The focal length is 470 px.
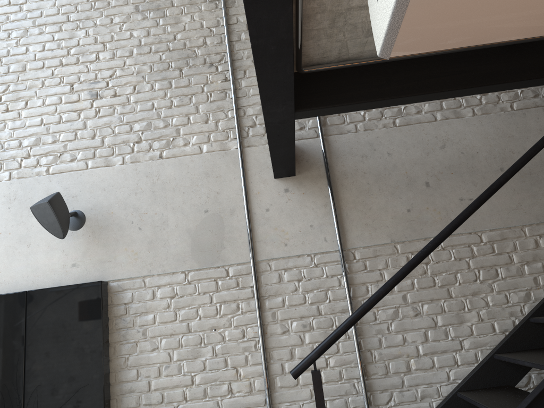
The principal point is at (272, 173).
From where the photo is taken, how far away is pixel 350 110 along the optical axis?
7.45 ft

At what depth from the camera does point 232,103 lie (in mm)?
3369

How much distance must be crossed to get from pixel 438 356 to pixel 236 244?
141 cm

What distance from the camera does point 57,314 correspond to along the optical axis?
2.92 m

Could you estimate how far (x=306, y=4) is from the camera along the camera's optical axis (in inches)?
70.1

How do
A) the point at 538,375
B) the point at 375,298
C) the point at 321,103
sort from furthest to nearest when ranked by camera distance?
the point at 538,375, the point at 321,103, the point at 375,298

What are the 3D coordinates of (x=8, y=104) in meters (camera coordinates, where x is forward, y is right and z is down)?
(3.46, -1.94, -0.50)

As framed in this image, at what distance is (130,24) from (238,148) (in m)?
1.34

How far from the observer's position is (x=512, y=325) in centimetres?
285

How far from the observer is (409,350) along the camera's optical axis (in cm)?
284

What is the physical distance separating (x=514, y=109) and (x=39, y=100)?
3.40m

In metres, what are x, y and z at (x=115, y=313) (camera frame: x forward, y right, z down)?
(2.99, -1.00, 0.89)

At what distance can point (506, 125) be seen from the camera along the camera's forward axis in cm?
321

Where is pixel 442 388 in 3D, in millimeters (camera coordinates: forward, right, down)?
(2773, 1004, 1266)

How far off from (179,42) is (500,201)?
8.25 feet

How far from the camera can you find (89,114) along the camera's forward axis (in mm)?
3400

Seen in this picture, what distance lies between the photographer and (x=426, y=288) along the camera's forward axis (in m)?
2.94

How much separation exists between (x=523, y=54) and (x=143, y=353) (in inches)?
106

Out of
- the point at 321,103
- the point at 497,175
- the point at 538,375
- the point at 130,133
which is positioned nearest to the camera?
the point at 321,103

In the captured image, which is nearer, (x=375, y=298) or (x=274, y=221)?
(x=375, y=298)

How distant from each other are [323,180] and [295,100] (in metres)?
1.05

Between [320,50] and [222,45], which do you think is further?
[222,45]

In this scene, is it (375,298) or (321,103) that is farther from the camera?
(321,103)
